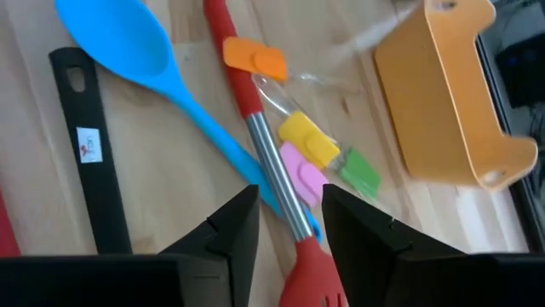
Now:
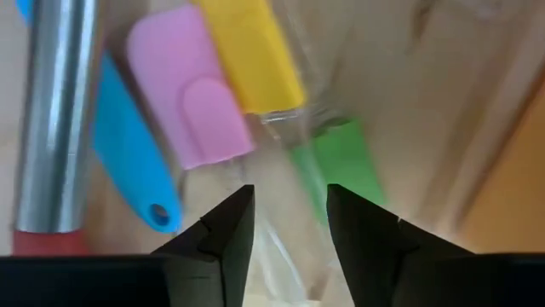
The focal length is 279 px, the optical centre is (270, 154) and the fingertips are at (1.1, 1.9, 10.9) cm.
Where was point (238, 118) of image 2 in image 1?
[318, 172]
